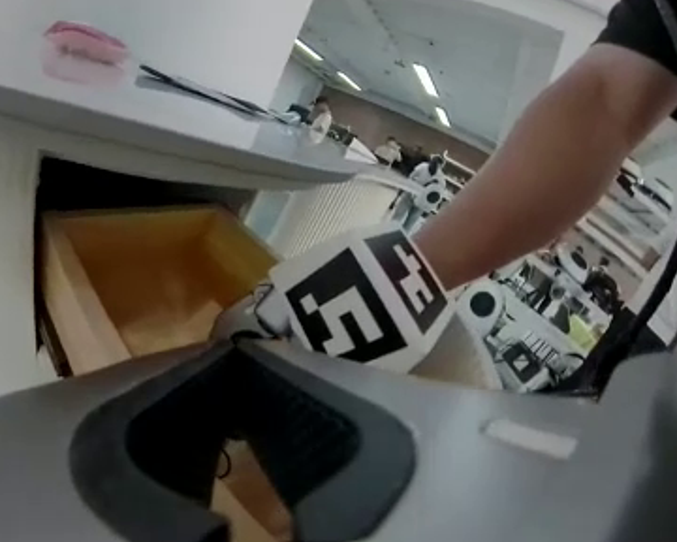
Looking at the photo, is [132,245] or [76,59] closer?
[76,59]

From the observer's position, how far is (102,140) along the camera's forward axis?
0.214ft

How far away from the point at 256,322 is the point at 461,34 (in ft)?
13.250

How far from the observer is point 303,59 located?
13.912 feet

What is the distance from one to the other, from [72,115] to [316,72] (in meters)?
5.755

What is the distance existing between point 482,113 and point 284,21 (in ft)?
17.194

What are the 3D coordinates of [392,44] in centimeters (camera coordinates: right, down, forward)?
(101.3, -314.9, 347.1)

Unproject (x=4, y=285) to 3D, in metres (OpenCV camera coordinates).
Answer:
(-0.284, 0.032, 0.142)

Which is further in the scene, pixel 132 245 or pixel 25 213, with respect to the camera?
pixel 132 245

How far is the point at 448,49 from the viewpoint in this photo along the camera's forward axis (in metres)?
3.190

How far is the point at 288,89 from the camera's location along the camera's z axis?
4.416 meters

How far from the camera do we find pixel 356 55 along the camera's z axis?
408.5cm

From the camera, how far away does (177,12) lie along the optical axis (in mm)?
399

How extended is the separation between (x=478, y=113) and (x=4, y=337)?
19.994 ft

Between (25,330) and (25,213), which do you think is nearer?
(25,213)

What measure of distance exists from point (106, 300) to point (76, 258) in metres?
0.111

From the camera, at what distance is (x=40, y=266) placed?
15.5cm

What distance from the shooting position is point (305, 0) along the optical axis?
2.190 feet

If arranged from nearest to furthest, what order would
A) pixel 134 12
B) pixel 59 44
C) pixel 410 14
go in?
pixel 59 44
pixel 134 12
pixel 410 14

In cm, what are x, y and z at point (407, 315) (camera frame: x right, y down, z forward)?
(2.9, 1.9, 13.0)

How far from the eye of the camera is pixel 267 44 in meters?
0.668

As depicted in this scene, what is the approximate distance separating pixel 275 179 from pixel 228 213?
0.225 m

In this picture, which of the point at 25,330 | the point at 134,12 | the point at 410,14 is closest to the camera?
the point at 25,330
